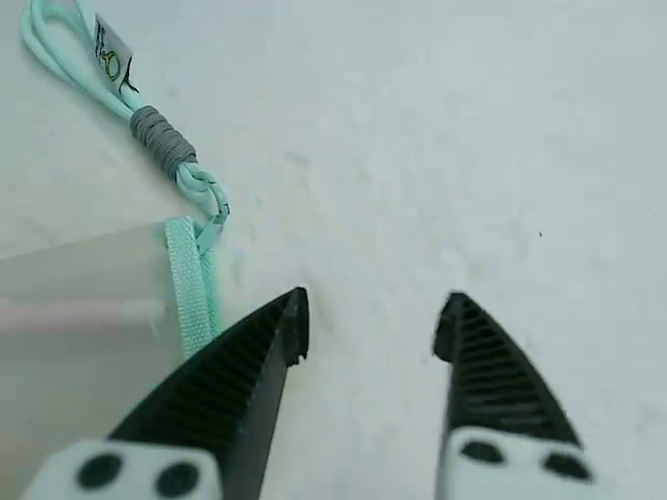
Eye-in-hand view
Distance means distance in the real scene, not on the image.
<question>How far does the point at (106, 461) sit from the point at (290, 113)?</question>
<answer>Measured in 3D, the distance from the point at (290, 113) to the point at (106, 461) is 19.7 centimetres.</answer>
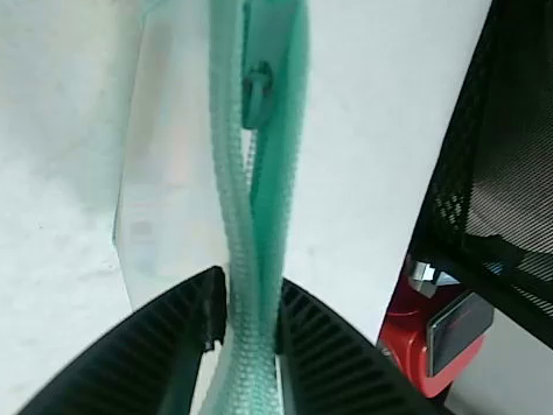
<question>How far does the point at (406, 192) sit from the point at (74, 124)?</question>
<answer>Measured in 3D, the distance from the point at (74, 124) to the point at (406, 192) is 28.4 centimetres.</answer>
